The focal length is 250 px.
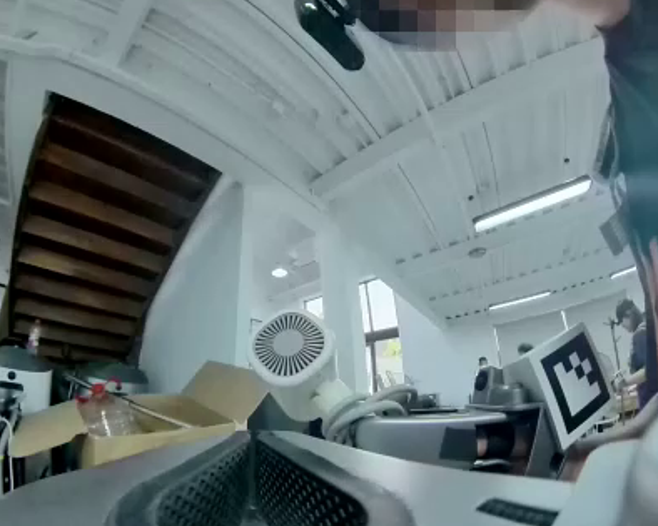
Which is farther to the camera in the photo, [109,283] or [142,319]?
[142,319]

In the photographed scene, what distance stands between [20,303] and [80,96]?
6.219 ft

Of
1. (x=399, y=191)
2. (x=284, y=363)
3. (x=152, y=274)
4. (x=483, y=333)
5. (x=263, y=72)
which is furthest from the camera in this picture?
(x=483, y=333)

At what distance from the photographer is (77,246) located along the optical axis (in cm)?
130.9

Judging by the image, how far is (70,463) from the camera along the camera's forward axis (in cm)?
66.7

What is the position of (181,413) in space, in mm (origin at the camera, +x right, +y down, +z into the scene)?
(-754, 805, 1026)

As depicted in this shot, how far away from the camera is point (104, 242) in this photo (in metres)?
1.499

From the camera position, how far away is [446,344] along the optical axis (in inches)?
262.31

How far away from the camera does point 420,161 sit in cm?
222.4

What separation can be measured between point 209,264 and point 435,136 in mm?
1812

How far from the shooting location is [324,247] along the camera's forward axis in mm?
2353

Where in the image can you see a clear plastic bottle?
[101, 406]

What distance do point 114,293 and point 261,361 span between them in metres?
2.540

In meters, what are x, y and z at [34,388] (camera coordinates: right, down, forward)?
(-1.562, 0.643, 0.642)

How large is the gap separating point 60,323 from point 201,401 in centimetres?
196.0

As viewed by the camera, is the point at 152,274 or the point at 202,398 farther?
the point at 152,274

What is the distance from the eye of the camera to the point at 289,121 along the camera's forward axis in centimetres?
172.0

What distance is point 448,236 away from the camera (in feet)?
10.816
